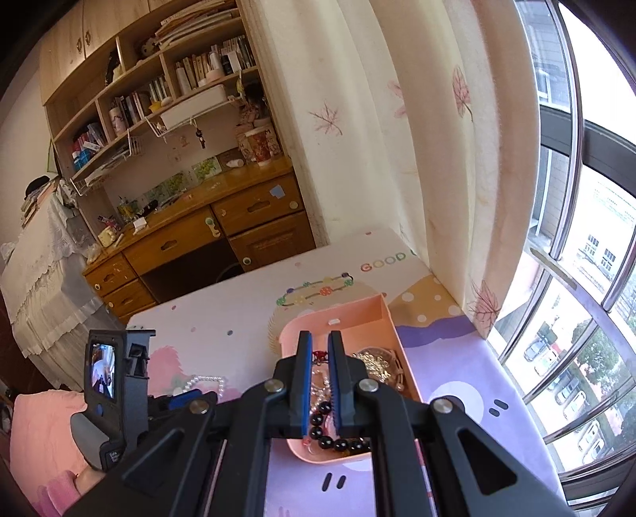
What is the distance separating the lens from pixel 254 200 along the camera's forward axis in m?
0.850

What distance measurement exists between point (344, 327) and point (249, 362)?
141 mm

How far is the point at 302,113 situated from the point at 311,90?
0.154 feet

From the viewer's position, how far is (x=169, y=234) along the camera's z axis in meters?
0.833

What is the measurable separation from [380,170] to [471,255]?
0.257 metres

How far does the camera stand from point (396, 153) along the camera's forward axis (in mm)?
288

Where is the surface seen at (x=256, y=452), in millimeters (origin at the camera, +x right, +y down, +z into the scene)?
(-15, 44, 46)

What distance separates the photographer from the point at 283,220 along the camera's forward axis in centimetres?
92.4

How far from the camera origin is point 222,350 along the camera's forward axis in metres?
0.343

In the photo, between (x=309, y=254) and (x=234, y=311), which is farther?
(x=309, y=254)

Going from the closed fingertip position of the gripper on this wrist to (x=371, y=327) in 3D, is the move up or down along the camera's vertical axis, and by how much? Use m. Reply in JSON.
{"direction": "down", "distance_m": 0.033}

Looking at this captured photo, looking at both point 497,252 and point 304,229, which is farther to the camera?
point 304,229

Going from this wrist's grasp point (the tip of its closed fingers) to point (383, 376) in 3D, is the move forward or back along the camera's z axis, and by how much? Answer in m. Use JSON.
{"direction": "forward", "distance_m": 0.092}

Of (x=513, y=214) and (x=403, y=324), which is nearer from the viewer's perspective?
(x=513, y=214)

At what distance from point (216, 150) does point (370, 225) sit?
43.47 inches

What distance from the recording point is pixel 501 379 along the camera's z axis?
0.656ft

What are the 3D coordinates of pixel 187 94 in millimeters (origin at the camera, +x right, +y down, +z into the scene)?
(-566, -773, 713)

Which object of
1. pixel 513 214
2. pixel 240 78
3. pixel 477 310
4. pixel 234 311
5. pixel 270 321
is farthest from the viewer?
pixel 240 78

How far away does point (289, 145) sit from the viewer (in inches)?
28.74

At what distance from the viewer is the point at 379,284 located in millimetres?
368

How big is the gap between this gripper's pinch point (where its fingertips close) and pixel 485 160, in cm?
18.4

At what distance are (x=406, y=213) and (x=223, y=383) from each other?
1.213ft

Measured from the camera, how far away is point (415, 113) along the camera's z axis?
0.632ft

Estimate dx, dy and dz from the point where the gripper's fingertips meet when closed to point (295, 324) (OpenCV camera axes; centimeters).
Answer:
(-3.0, 2.6, 16.4)

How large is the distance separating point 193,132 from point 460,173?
1368 mm

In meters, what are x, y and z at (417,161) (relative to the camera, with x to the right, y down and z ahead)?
(0.111, -0.127, 0.237)

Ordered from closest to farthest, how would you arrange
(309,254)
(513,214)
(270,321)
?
1. (513,214)
2. (270,321)
3. (309,254)
